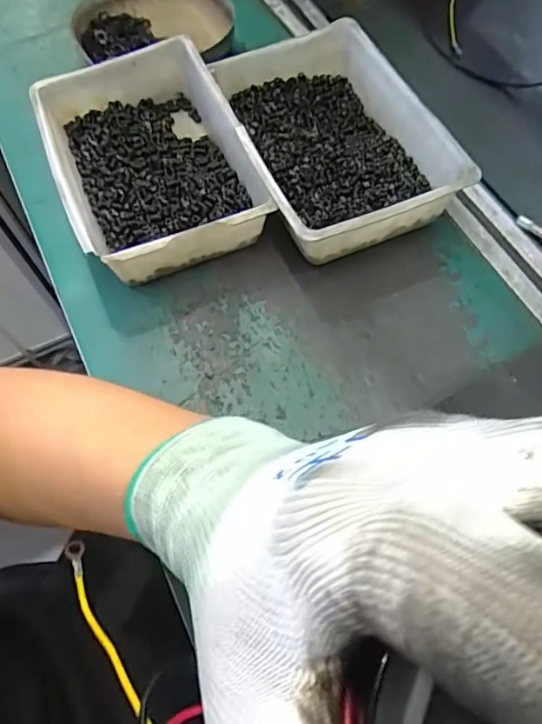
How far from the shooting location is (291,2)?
0.520 m

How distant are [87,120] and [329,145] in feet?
0.681

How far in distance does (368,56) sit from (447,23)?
12.5cm

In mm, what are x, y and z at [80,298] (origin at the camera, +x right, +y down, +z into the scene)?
(-147, -49, 405)

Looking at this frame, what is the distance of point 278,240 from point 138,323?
0.402 ft

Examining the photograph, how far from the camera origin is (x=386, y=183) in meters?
0.401

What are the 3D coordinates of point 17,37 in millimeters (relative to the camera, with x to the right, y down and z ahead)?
(-259, -331, 534)

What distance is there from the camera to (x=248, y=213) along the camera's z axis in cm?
35.9

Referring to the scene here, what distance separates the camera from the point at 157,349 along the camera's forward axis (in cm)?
38.2

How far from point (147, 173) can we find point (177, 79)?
0.323 feet

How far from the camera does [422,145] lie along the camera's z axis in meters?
0.400

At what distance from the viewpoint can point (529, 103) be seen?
45.8 centimetres

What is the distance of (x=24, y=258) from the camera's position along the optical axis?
83.4cm

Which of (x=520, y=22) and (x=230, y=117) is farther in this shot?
(x=520, y=22)

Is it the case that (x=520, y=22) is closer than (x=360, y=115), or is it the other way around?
(x=360, y=115)

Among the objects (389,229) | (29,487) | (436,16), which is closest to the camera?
(29,487)

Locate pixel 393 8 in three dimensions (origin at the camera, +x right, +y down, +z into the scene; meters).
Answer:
(0.119, -0.344, 0.505)

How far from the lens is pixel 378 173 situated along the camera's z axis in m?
0.405

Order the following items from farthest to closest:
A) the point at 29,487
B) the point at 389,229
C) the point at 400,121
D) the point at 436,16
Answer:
the point at 436,16 → the point at 400,121 → the point at 389,229 → the point at 29,487

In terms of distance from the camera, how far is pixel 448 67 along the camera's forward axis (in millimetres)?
484

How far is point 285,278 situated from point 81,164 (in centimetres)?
19.1

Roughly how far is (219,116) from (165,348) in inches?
7.54

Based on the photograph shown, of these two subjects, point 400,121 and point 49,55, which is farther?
point 49,55
